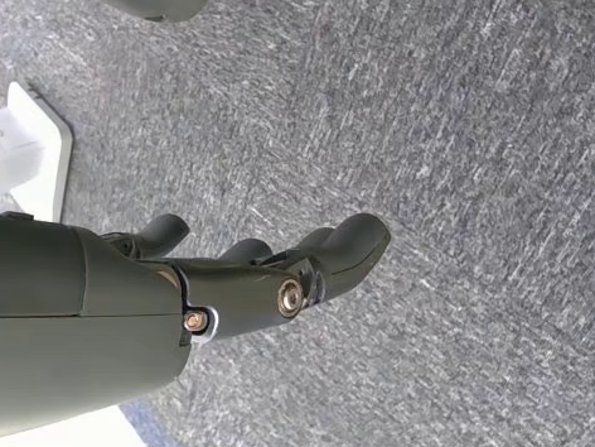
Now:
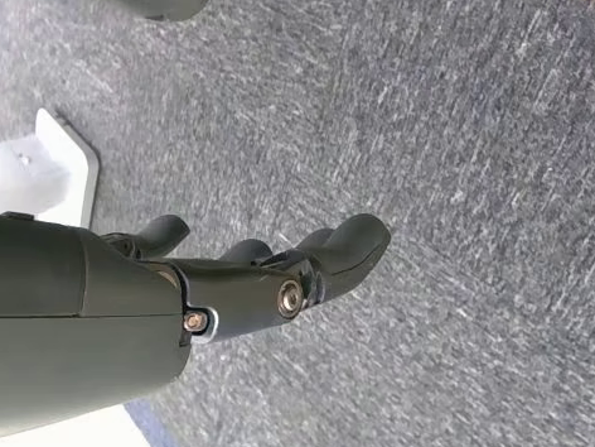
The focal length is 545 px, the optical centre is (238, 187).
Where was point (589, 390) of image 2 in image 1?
[540, 354]
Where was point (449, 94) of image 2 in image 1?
[417, 71]
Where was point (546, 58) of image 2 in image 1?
[509, 38]
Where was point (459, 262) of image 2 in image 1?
[423, 234]
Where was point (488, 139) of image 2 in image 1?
[453, 116]
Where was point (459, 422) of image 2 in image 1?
[421, 387]
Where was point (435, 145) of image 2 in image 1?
[402, 122]
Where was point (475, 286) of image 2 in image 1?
[438, 257]
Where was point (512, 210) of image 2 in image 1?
[474, 184]
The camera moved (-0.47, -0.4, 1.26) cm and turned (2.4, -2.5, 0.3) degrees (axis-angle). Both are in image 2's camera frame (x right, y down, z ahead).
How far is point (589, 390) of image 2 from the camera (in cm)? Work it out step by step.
Same point in image 1: (540, 354)
Lens distortion: small
With the camera's turn undone = (540, 354) rotated by (-2.4, 2.5, -0.3) degrees = (577, 382)
Shift in x = 577 − 589 = -12 px
Pixels from centre = 577 − 238 = 339 px
Depth = (focal length × move right − pixels from centre × move ahead) ÷ shift = (545 × (-0.47) − 339 × 1.26) ÷ (-12) = (-256.15 − 427.14) ÷ (-12) = -683.29 ÷ (-12) = 56.9 cm
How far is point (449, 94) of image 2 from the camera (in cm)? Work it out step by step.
Same point in image 1: (417, 71)
Lens distortion: small
With the camera's turn undone = (417, 71) rotated by (-2.4, 2.5, -0.3) degrees = (442, 92)
Shift in x = 442 − 449 = -7 px, too small to triangulate
Estimated depth ≈ 63.3 cm
